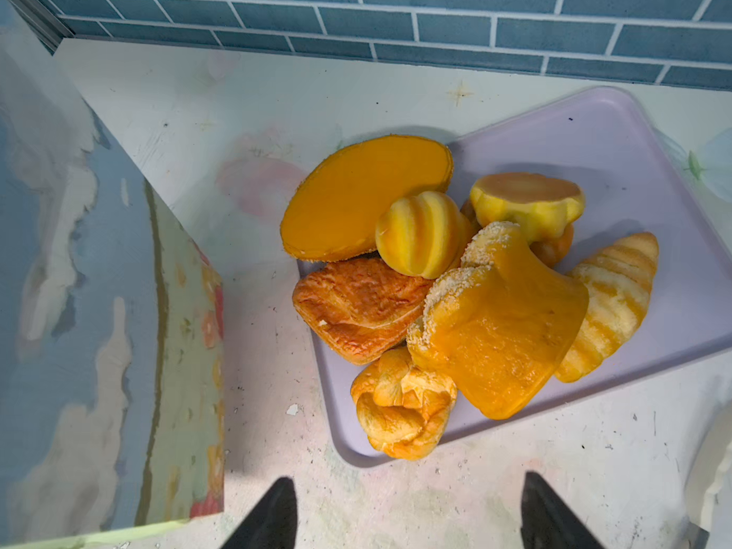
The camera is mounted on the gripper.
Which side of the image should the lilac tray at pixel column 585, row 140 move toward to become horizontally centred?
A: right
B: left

B

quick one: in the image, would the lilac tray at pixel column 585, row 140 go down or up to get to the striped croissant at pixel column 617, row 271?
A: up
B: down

B

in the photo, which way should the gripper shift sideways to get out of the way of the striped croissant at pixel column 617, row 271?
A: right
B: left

B

